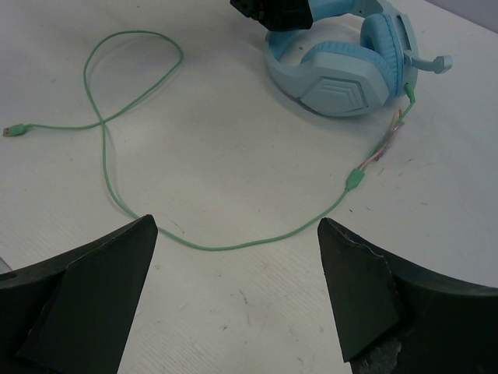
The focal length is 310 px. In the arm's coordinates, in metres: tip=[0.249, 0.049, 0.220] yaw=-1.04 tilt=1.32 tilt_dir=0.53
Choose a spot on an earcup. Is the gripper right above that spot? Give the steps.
Earcup: at (379, 34)
Going straight down, the gripper lands at: (242, 285)
Error right in the image ≈ 0.161 m
Error up in the image ≈ 0.281 m
Image right, in the arm's axes = (cos(yaw), sin(yaw)) = (cos(-1.04), sin(-1.04)) = (0.506, -0.862)
Image up, in the arm's axes = (-sin(yaw), cos(yaw)) = (0.862, 0.506)
Move = error right × image right + error up × image up = 0.161 × (0.506, -0.862) + 0.281 × (0.862, 0.506) = (0.324, 0.003) m
New position = tip + move = (0.249, 0.049) + (0.324, 0.003) = (0.573, 0.052) m
Distance to move = √(0.324² + 0.003²) = 0.324 m
Lined up (within 0.02 m)? 0.324 ≥ 0.02, so no
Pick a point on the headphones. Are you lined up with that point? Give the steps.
Headphones: at (341, 79)
Going straight down, the gripper lands at: (242, 285)
Error right in the image ≈ 0.107 m
Error up in the image ≈ 0.208 m
Image right, in the arm's axes = (cos(yaw), sin(yaw)) = (cos(-1.04), sin(-1.04)) = (0.506, -0.862)
Image up, in the arm's axes = (-sin(yaw), cos(yaw)) = (0.862, 0.506)
Move = error right × image right + error up × image up = 0.107 × (0.506, -0.862) + 0.208 × (0.862, 0.506) = (0.233, 0.013) m
New position = tip + move = (0.249, 0.049) + (0.233, 0.013) = (0.482, 0.062) m
Distance to move = √(0.233² + 0.013²) = 0.233 m
Lined up (within 0.02 m)? 0.233 ≥ 0.02, so no
